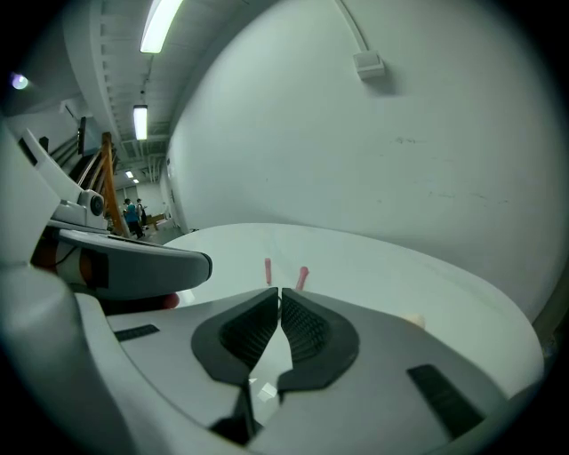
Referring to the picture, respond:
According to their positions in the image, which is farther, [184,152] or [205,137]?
[184,152]

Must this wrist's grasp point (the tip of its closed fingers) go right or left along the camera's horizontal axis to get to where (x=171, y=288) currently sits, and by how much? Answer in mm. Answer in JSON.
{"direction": "left", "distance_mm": 64}

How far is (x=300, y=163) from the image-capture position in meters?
0.522

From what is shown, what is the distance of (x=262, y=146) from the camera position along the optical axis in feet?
2.030

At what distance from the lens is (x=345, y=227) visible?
19.00 inches

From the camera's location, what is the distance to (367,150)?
356 mm

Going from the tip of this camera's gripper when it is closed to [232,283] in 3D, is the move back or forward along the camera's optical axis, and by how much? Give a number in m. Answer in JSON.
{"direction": "forward", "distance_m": 0.176}

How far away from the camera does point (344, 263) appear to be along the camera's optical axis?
1.030 feet

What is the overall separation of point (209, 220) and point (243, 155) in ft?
3.093

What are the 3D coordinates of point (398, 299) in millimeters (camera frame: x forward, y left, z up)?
(182, -214, -139)

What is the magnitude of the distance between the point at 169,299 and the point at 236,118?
0.952 m

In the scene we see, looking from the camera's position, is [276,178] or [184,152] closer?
[276,178]

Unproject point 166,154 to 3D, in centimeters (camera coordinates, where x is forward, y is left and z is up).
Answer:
(251.4, 289.4, 176.2)

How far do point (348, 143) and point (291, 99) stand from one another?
0.321m

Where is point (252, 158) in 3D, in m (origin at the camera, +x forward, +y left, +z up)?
(0.689, 0.163, 0.364)

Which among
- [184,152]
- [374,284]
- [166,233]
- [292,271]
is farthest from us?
[166,233]

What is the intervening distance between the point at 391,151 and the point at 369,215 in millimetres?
219

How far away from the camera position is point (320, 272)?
11.63 inches

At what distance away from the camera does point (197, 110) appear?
3.242 feet

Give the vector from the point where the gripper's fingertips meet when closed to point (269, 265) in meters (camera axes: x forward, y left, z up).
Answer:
(0.233, 0.026, -0.053)

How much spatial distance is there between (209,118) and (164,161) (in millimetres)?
3271

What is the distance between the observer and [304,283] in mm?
266

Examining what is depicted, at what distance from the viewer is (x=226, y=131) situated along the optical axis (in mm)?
775

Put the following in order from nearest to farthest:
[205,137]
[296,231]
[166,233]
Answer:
[296,231]
[205,137]
[166,233]

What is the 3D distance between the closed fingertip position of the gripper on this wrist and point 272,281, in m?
0.192

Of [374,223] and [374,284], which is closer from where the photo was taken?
[374,284]

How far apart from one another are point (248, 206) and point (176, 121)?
2363mm
